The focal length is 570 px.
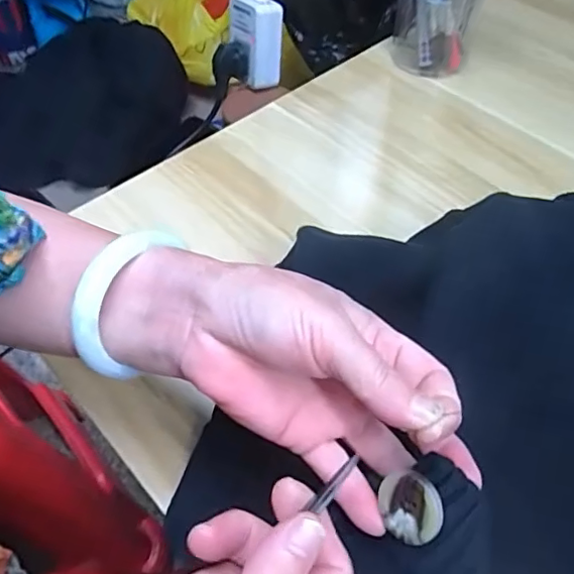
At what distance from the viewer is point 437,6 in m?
0.532

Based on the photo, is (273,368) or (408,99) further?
(408,99)

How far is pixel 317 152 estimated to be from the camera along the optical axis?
0.532 metres

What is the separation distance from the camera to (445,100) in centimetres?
56.8

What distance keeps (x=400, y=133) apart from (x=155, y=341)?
0.381 meters

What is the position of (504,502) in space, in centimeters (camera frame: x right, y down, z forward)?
(9.6, 9.5, 24.6)

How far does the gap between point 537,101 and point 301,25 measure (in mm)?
267

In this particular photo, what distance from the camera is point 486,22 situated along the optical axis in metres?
0.630

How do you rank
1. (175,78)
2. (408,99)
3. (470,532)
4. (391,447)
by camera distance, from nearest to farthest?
1. (470,532)
2. (391,447)
3. (408,99)
4. (175,78)

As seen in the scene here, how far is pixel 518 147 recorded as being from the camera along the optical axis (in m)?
0.523

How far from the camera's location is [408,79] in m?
0.591

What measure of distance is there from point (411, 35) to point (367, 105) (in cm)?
12.1

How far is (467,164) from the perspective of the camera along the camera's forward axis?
0.511 metres

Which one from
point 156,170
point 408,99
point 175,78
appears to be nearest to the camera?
point 156,170

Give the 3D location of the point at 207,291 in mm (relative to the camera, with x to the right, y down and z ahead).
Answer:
(-31, 2, 226)

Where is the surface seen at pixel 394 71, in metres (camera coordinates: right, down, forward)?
(0.116, -0.231, 0.602)

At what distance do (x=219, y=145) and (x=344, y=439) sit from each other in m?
0.363

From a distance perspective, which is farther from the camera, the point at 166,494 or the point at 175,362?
the point at 166,494

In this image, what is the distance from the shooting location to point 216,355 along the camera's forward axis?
223 mm

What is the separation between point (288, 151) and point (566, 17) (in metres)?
0.396

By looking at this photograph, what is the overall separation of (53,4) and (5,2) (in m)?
0.532

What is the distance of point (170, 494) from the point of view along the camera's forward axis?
0.345 metres

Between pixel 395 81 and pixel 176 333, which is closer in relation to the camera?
pixel 176 333
